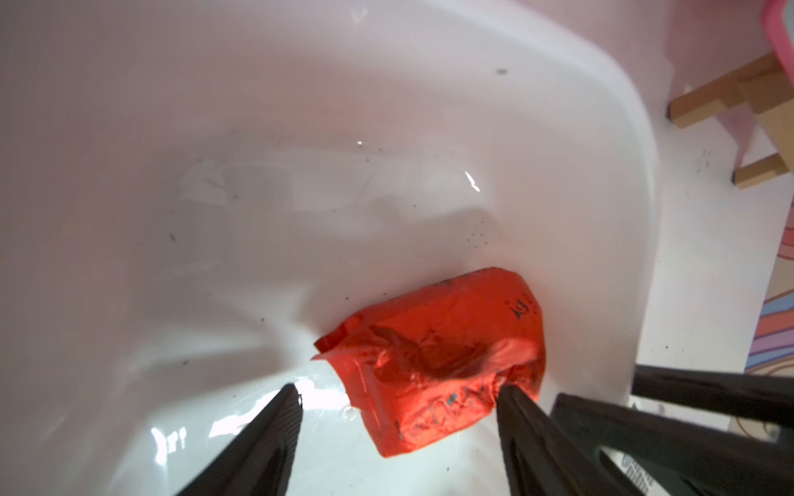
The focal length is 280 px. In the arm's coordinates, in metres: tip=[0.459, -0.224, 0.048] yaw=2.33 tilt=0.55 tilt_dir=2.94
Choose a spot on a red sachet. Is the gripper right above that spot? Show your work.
Red sachet: pixel (426, 354)
Going straight down, the gripper lands at: (397, 401)
Gap right in the picture ≈ 0.008 m
Gap up in the picture ≈ 0.016 m
Picture right, in the arm's axes = (cos(yaw), sin(yaw)) = (cos(2.33), sin(2.33)) = (-0.688, 0.725)
Picture up, in the arm's axes = (-sin(yaw), cos(yaw)) = (-0.725, -0.688)
Move = gap right × picture right + gap up × picture up = 0.008 × (-0.688, 0.725) + 0.016 × (-0.725, -0.688) = (-0.017, -0.005) m
Goal = tip + move = (0.459, -0.224) + (-0.017, -0.005) = (0.442, -0.229) m
Distance to move = √((-0.017)² + (-0.005)²) = 0.018 m
Lined up (within 0.02 m)? 0.018 < 0.02, so yes
